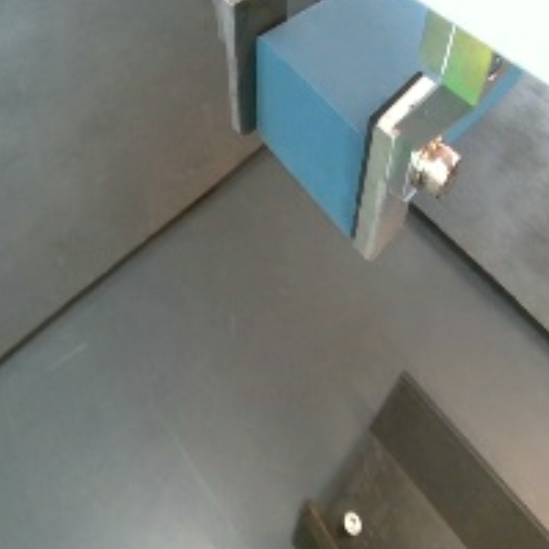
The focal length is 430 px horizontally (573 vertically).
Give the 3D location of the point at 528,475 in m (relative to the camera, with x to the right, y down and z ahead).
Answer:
(0.177, 0.105, 0.298)

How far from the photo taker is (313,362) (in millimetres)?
330

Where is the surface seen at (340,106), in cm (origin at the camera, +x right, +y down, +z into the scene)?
(1.9, -3.6, 12.2)

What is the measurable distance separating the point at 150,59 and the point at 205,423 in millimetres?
221

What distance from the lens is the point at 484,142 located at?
0.356 meters

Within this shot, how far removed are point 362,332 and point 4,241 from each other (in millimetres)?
270

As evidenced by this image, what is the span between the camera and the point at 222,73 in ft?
1.253

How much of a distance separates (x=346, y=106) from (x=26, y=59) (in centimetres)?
28.2

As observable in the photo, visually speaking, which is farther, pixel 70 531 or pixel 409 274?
pixel 409 274

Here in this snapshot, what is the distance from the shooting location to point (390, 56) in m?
0.135

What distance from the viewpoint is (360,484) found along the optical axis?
0.287 metres

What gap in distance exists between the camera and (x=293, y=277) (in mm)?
361

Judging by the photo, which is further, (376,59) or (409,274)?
(409,274)

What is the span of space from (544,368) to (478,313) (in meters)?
0.057

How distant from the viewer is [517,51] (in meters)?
0.066

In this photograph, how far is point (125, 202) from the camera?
1.150 ft

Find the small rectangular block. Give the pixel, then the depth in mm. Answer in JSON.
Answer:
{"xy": [324, 86], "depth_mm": 126}

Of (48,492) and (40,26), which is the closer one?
(48,492)
